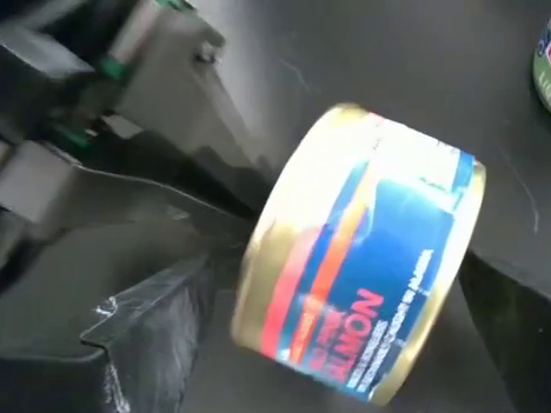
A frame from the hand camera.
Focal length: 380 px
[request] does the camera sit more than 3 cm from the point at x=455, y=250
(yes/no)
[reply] Yes
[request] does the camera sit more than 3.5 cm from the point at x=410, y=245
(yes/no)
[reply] Yes
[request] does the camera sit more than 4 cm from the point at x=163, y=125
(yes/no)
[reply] Yes
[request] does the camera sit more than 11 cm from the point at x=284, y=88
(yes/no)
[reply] Yes
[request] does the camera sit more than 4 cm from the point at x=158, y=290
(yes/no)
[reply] Yes
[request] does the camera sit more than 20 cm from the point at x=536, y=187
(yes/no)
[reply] No
